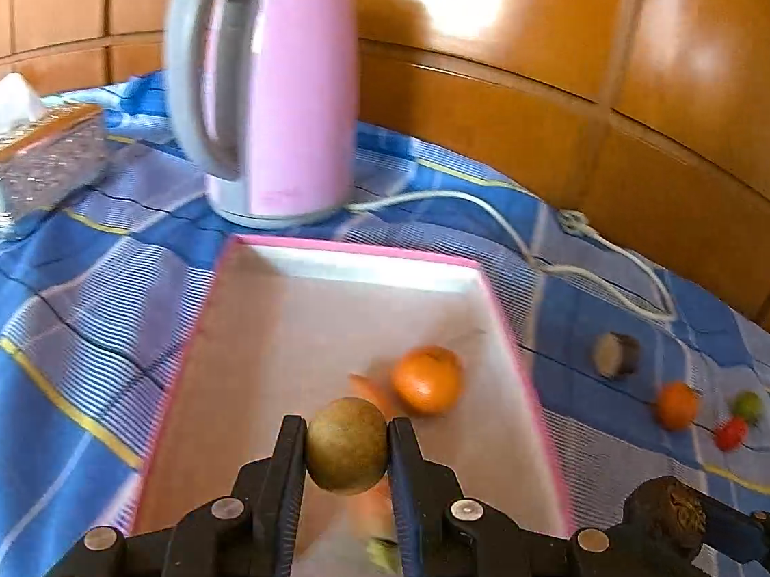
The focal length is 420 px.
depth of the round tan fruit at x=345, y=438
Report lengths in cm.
about 10.4 centimetres

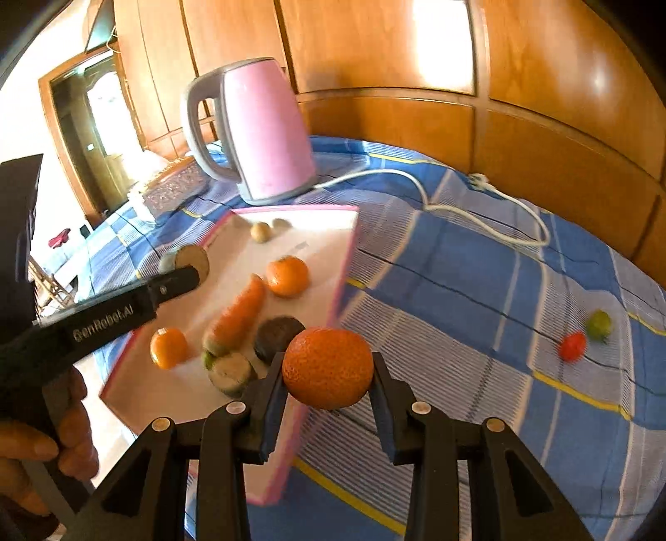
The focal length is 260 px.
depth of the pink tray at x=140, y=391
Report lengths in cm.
about 18.1 centimetres

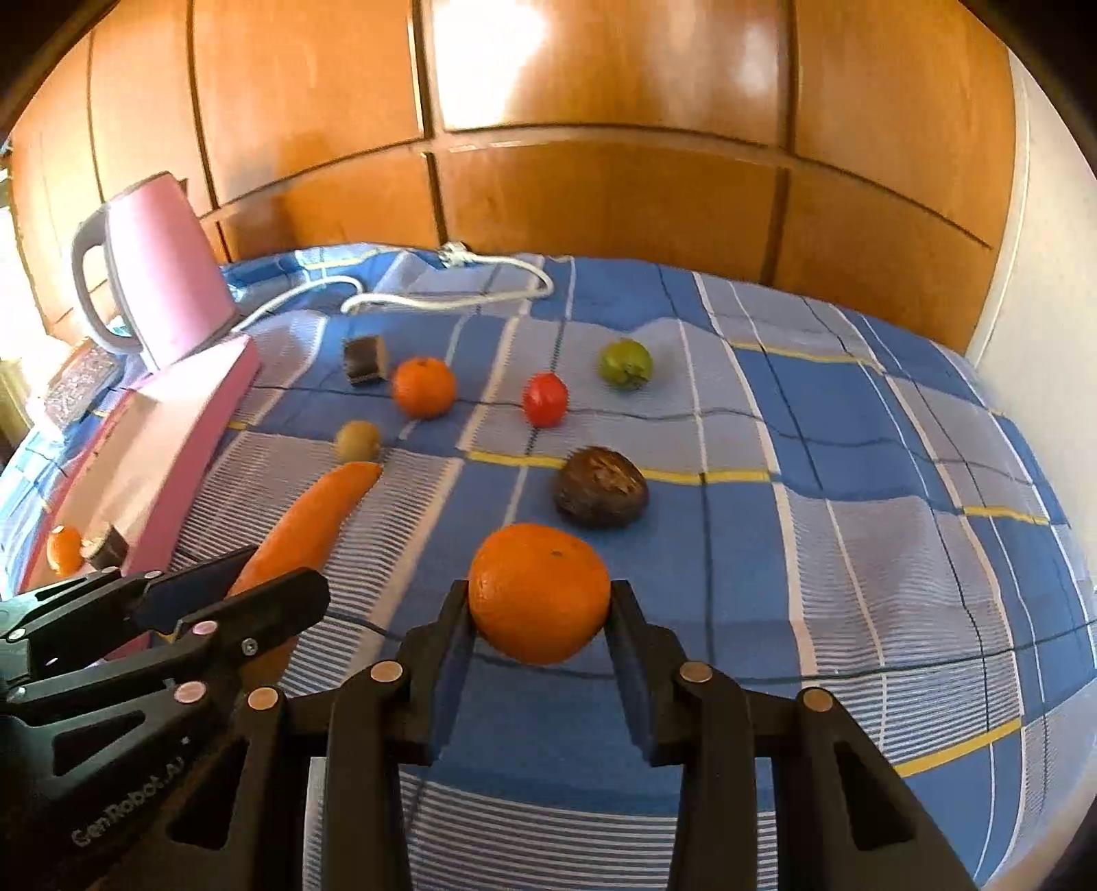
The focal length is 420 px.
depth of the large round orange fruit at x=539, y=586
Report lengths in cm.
about 9.8 centimetres

